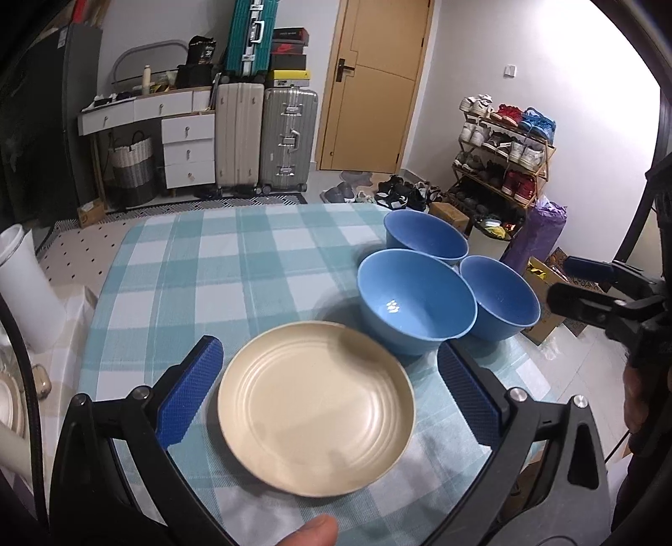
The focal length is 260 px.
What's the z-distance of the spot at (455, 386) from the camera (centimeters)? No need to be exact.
Approx. 9cm
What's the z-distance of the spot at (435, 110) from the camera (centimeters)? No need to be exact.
Approx. 246cm
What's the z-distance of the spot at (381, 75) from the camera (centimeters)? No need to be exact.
Approx. 223cm
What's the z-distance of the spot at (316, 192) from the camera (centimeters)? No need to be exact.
Approx. 227cm
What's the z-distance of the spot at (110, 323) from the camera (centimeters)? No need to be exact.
Approx. 32cm
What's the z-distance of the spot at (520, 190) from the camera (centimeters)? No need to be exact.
Approx. 144cm
